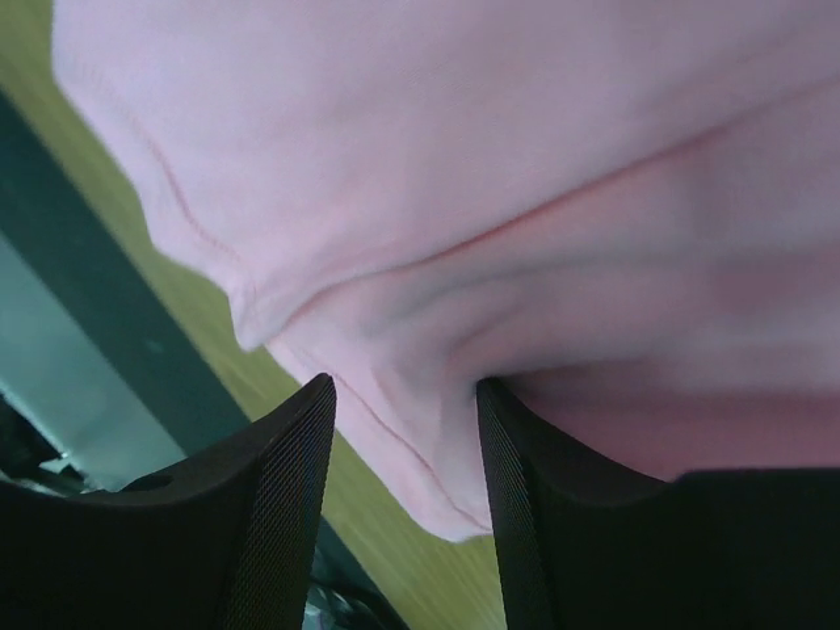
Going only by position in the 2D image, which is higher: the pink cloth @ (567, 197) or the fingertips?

The pink cloth @ (567, 197)

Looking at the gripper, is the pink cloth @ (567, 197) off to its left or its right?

Right

